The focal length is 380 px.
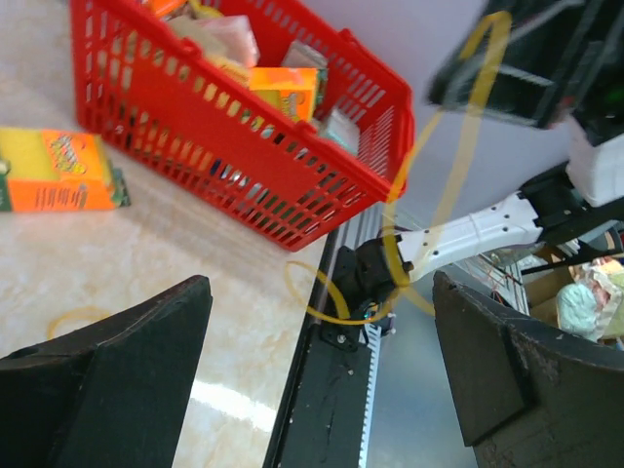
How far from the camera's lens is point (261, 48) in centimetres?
66.7

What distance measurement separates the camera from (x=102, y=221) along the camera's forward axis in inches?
19.49

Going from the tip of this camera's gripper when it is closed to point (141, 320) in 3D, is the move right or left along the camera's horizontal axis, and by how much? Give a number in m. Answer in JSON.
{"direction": "left", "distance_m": 0.045}

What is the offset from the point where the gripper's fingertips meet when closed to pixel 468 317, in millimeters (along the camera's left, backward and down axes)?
(-43, 39, 5)

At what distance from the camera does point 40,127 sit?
513mm

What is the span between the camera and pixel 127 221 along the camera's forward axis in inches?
20.25

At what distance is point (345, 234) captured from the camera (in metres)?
0.752

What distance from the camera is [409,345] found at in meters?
0.690

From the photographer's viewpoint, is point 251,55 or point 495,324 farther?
point 251,55

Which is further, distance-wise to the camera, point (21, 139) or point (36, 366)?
point (21, 139)

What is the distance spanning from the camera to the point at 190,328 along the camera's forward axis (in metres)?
0.126

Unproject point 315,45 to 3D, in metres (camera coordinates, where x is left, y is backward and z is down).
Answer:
(0.003, -0.648, -0.324)

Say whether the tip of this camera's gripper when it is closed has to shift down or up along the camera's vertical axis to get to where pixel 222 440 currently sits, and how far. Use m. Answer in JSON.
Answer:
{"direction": "down", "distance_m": 0.221}

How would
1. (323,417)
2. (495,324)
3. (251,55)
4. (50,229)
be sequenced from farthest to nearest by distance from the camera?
(251,55)
(323,417)
(50,229)
(495,324)

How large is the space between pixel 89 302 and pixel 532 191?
0.595m

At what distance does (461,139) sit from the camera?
2.473ft

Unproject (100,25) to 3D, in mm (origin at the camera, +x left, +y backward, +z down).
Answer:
(230, -401, -223)

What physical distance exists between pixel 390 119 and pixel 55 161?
488 mm

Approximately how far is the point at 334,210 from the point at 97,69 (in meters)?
0.345

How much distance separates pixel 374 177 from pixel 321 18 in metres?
0.342

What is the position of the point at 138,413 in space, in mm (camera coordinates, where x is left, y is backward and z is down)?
(43, -91, 43)

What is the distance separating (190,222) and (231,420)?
0.921 ft

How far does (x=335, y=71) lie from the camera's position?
0.672 meters

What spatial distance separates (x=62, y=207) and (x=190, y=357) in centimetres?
43.8

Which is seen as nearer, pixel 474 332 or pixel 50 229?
pixel 474 332

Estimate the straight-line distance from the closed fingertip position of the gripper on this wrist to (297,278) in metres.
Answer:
0.485

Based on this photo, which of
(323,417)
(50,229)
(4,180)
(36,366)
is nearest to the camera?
(36,366)
